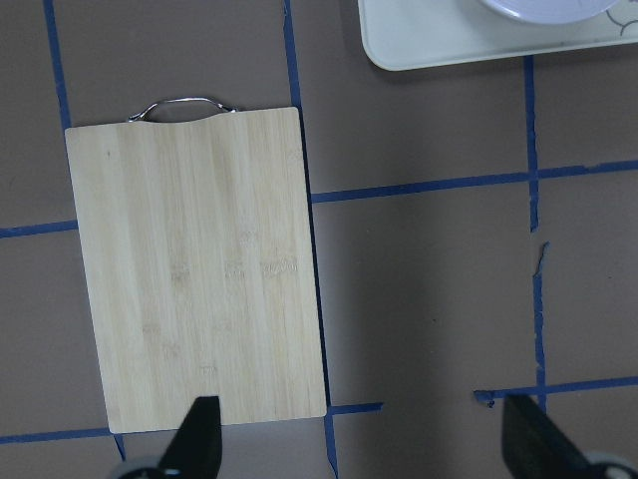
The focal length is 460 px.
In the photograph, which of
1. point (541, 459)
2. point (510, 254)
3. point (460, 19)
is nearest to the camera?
point (541, 459)

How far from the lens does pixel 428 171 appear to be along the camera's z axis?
1.586 feet

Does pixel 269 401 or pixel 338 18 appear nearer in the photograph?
pixel 338 18

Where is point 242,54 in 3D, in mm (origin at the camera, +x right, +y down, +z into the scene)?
(-80, -190, 470)

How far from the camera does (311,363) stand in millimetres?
505

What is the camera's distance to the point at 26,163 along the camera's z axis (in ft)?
1.586

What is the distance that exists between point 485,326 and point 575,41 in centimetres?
30.7

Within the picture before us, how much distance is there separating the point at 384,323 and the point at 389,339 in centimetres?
1.9

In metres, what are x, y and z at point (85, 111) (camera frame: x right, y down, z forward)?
(-0.244, -0.134, 0.476)

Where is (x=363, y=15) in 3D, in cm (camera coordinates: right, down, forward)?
(4.2, -22.5, 46.1)

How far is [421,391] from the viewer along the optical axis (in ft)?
1.691

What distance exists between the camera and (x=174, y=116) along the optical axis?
0.477 m

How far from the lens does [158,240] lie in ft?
1.599

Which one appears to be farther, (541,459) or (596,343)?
(596,343)

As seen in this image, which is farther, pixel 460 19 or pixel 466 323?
pixel 466 323

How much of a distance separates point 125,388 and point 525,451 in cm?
47.8

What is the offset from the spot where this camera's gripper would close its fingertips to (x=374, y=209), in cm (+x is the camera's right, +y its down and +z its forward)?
(4.3, -9.2, 32.9)

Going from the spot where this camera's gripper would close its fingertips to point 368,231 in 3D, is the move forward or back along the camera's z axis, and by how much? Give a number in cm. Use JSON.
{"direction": "forward", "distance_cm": 33.2}

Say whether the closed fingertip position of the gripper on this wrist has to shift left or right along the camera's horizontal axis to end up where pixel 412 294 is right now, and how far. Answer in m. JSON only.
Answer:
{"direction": "right", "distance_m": 0.086}

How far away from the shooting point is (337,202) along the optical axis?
1.604 feet

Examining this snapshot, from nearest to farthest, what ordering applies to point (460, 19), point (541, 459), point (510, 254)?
point (541, 459)
point (460, 19)
point (510, 254)

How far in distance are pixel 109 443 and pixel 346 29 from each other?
521mm

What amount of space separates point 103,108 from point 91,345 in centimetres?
25.6

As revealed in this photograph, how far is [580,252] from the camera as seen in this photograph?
1.619 feet

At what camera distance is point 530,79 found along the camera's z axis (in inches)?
18.54

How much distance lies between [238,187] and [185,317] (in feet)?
0.498

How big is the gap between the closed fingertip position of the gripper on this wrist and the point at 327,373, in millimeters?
363
